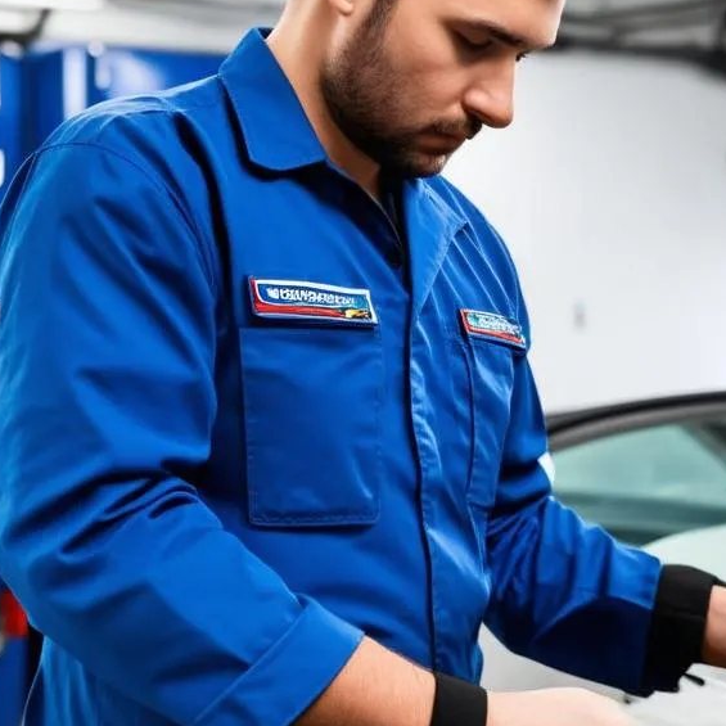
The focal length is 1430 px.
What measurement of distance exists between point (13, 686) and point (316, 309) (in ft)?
7.01

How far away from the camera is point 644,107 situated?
6.75 m

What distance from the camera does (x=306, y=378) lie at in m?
1.12

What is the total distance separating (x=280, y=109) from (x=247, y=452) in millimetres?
295

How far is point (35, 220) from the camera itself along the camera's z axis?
3.50 feet

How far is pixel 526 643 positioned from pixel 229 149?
1.87 feet

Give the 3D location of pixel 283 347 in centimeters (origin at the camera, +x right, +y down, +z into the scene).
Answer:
(-6, -1, 111)

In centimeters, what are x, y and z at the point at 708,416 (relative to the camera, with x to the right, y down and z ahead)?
(62, 10, 254)

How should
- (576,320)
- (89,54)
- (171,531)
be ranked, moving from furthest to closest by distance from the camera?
(576,320), (89,54), (171,531)

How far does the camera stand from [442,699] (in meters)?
1.01

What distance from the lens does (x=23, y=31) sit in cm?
575

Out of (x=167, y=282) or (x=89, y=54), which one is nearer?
(x=167, y=282)

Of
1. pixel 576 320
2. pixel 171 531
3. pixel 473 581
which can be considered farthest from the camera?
pixel 576 320

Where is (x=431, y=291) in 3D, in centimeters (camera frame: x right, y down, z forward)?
(6, -6, 126)

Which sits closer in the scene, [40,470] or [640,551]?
[40,470]

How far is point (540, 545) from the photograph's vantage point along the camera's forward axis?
1.37 metres

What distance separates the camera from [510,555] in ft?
4.51

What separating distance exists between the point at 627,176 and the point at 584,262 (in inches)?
19.8

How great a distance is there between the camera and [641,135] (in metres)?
6.76

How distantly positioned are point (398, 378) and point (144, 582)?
0.31 m

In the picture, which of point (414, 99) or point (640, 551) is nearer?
point (414, 99)

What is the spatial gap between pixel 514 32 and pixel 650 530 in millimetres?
1797

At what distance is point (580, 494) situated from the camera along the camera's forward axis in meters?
2.85
